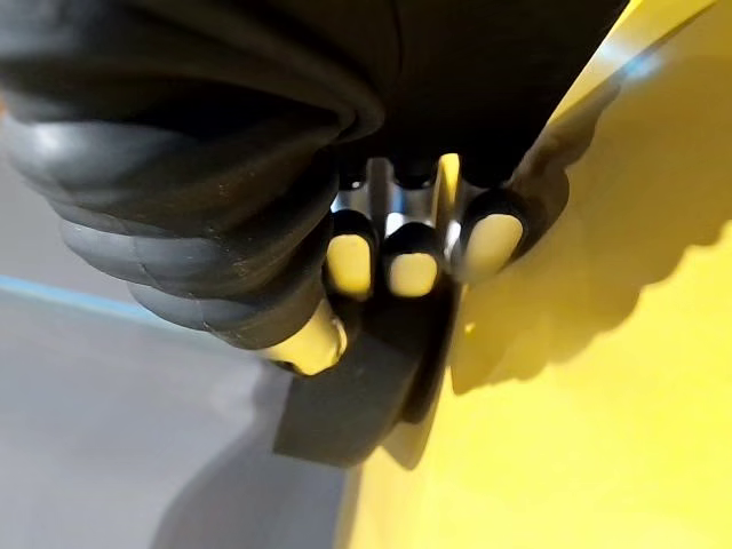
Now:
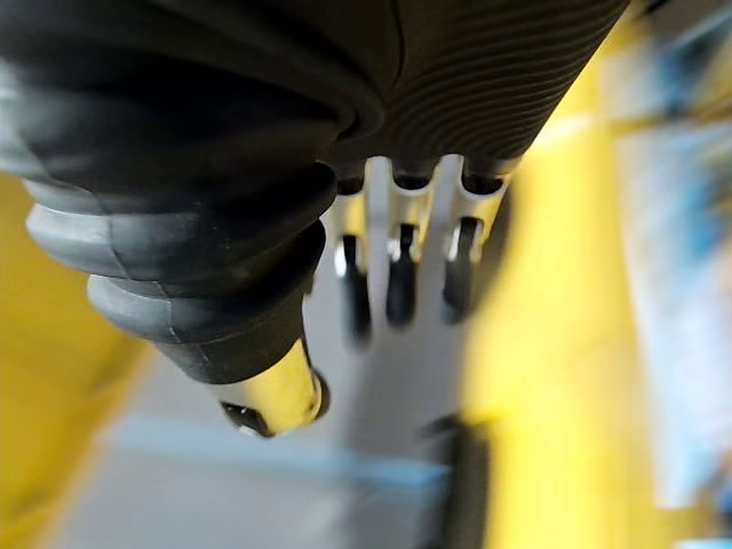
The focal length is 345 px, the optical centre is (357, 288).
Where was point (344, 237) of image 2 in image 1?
moved
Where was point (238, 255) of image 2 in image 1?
on the gripper
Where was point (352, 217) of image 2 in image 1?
moved
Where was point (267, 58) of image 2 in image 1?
on the gripper
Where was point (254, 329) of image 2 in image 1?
on the gripper
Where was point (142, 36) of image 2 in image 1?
on the gripper
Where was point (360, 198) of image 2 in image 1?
moved
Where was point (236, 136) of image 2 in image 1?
on the gripper
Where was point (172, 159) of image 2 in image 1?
on the gripper
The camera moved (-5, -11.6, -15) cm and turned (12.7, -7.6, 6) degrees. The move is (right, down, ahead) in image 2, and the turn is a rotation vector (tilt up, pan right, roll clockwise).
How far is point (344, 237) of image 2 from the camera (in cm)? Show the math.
Match in image 1: it moved, so can't triangulate
Estimated depth ≈ 15.0 cm
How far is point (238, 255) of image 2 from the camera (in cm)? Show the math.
Match in image 1: it moves with the camera, so can't triangulate
Estimated depth ≈ 5.7 cm
